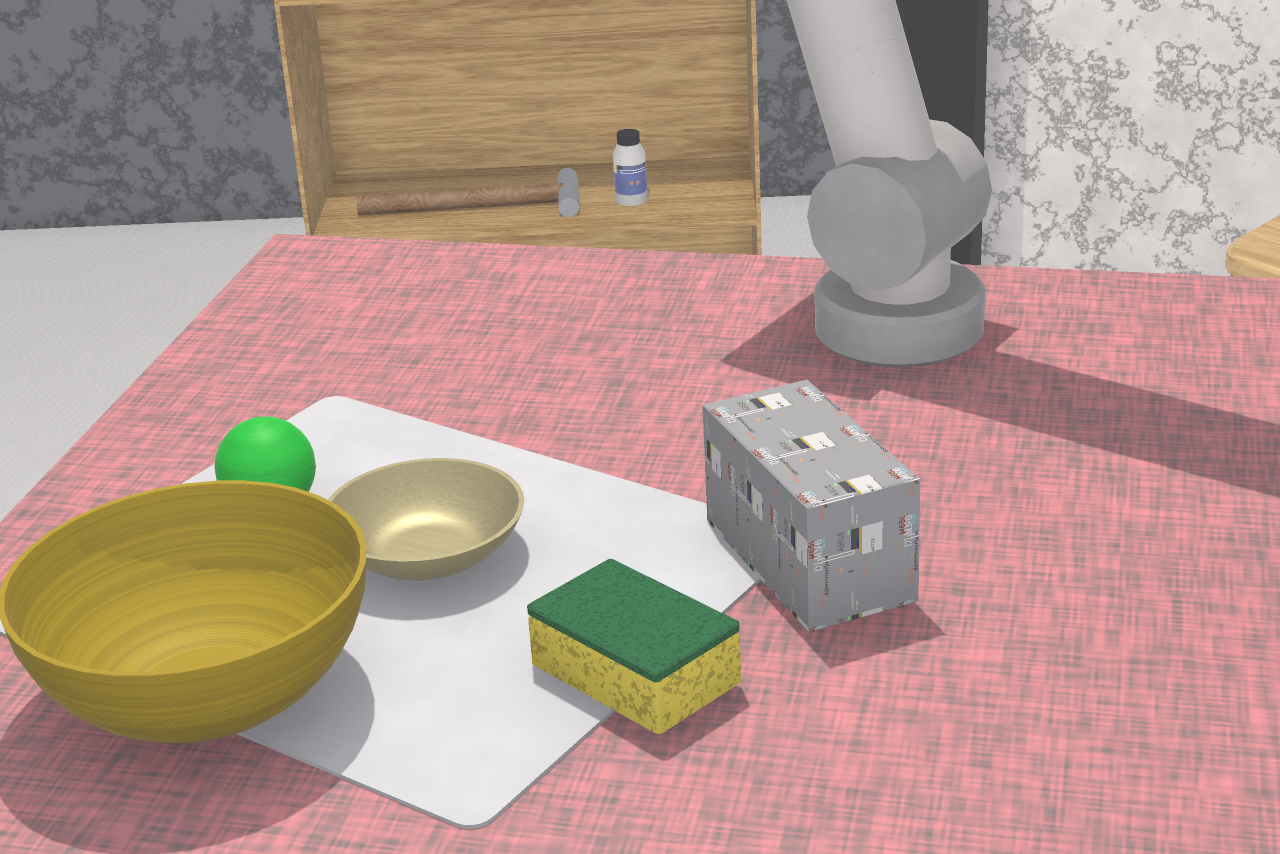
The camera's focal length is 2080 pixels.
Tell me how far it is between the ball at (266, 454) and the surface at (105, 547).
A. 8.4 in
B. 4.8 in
B
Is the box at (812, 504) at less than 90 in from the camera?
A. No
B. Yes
B
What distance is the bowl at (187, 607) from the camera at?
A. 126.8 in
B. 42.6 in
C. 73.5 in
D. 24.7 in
B
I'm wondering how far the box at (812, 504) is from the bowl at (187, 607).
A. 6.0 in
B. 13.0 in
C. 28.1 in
B
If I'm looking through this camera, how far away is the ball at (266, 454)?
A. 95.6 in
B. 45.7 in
B
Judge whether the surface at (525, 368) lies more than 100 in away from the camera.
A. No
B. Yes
A
